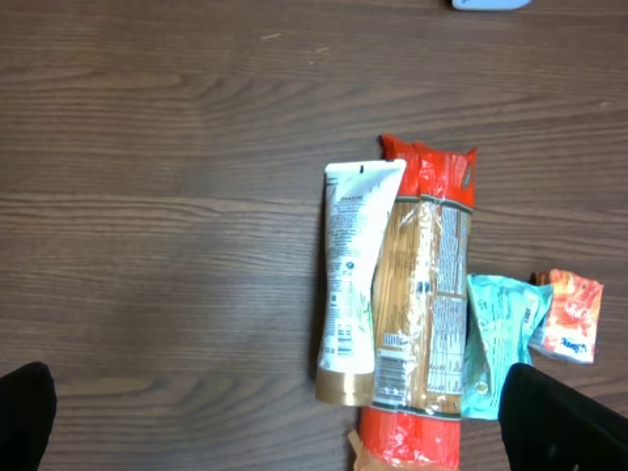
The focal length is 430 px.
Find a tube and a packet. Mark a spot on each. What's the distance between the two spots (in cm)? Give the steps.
Tube: pixel (363, 182), depth ≈ 37.7 cm
Packet: pixel (508, 302), depth ≈ 37.5 cm
Difference in the image plane ≈ 16.7 cm
Depth difference = 37.7 - 37.5 = 0.2 cm
Straight-line distance = sqrt(difference in the image plane^2 + depth difference^2) = sqrt(16.7^2 + 0.2^2) = 16.7 cm
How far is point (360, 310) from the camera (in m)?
0.346
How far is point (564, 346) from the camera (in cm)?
37.2
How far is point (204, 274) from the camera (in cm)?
38.6
